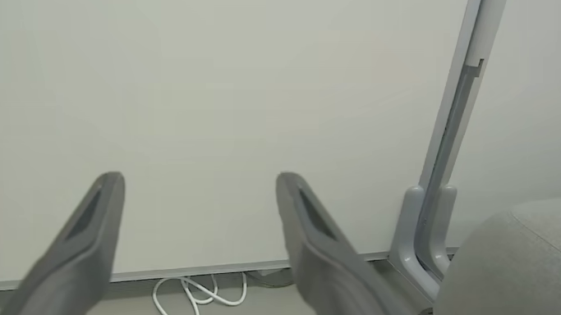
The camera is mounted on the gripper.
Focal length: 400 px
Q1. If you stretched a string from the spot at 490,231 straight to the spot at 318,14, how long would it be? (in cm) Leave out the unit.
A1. 41.3

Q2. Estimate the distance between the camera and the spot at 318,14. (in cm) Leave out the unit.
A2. 66.2

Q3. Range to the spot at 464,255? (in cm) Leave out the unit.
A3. 64.6

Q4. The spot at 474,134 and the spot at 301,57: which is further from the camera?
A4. spot at 474,134

